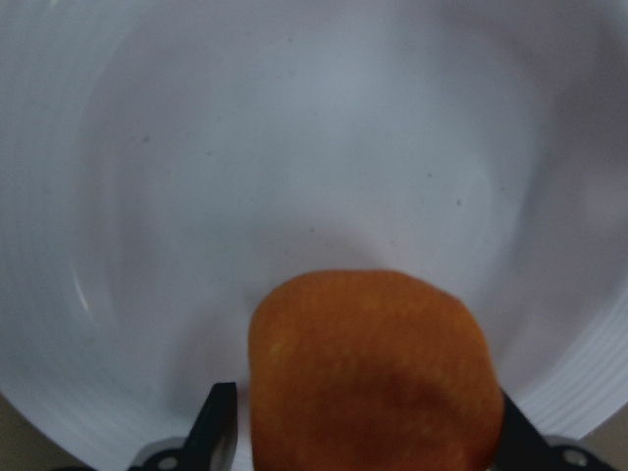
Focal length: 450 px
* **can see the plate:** Yes
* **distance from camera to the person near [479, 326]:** No person in view
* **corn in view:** No
